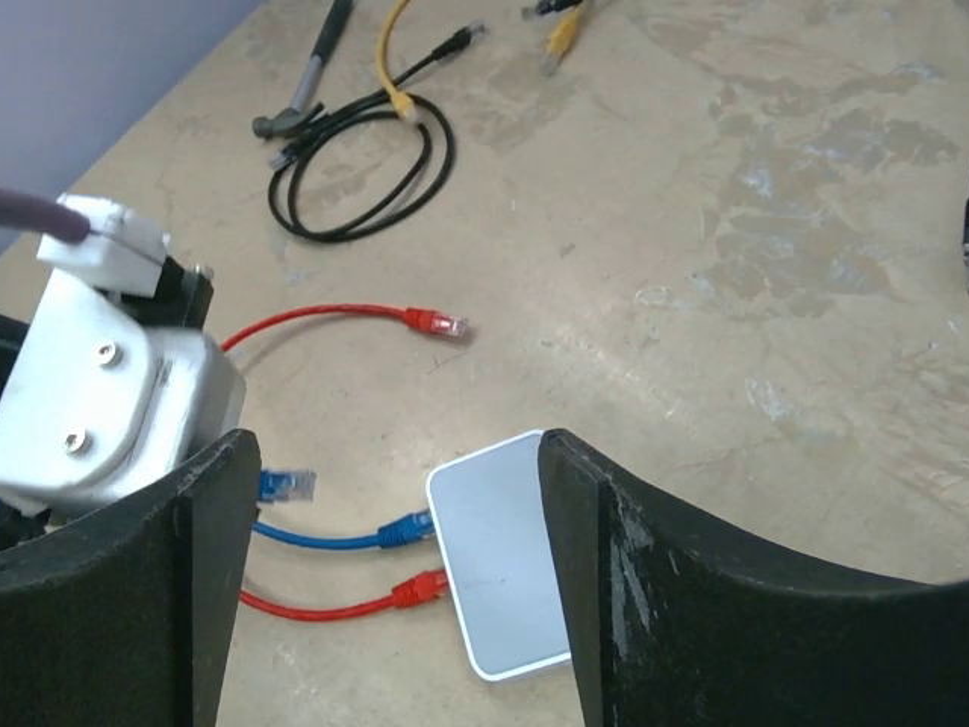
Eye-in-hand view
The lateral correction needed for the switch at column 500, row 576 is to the right.
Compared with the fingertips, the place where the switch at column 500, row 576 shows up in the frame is lower.
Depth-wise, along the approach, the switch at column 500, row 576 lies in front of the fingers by 0.06 m.
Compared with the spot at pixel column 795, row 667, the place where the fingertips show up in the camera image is higher.
